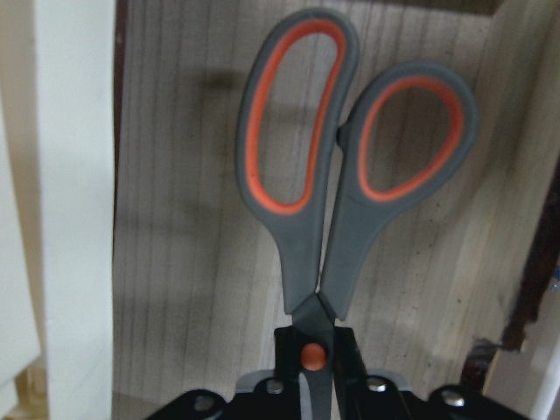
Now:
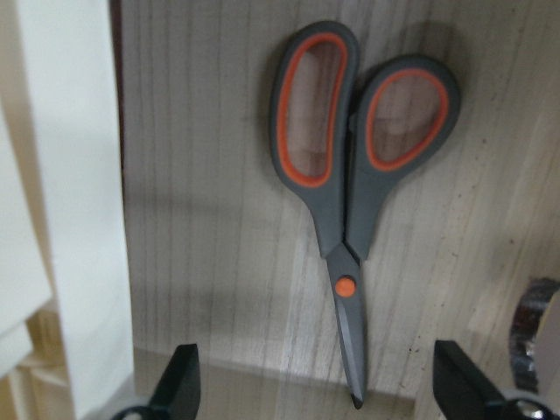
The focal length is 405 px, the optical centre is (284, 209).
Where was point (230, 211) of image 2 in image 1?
[206, 258]
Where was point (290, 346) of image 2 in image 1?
hidden
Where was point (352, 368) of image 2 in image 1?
out of view
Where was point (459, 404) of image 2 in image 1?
on the gripper
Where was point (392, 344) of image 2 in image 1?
hidden
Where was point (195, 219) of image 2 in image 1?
[173, 265]
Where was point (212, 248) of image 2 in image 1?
[188, 293]
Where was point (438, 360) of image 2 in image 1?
on the gripper
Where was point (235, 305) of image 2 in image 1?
[208, 350]
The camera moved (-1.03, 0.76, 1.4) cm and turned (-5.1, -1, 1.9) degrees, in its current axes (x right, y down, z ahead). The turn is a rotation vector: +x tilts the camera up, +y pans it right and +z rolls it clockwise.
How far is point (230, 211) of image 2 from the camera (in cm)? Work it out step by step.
In image 1: (206, 258)
Lens distortion: small
Corrected for the turn = (206, 258) rotated by (5.1, 1, -1.9) degrees = (215, 224)
Disparity in x = 215 - 230 = -15 px
Pixels from centre = 215 - 284 = -69 px
Depth = (focal length · move right - pixels from centre · move ahead) / disparity = (405 · (-1.03) - (-69) · 1.4) / (-15) = (-417.15 - (-96.6)) / (-15) = -320.55 / (-15) = 21.4 cm
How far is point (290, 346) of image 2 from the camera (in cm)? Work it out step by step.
In image 1: hidden, so can't triangulate
Depth by eye ≈ 23.5 cm
